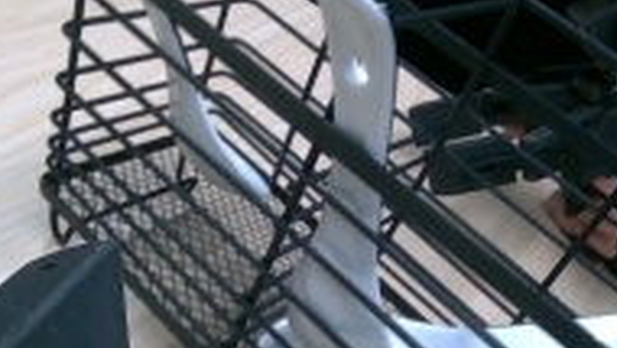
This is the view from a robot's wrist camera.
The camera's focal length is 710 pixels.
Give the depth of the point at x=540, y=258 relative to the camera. 0.365 m
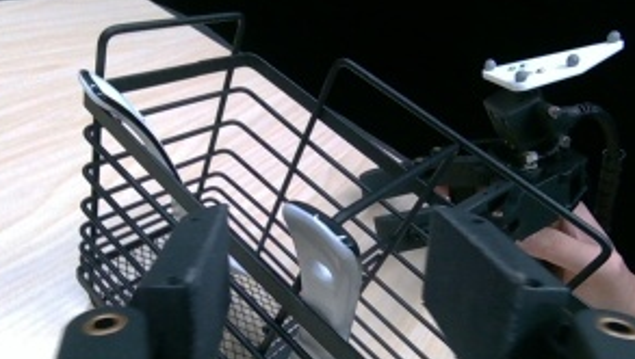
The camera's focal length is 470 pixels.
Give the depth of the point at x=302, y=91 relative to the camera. 0.195 m
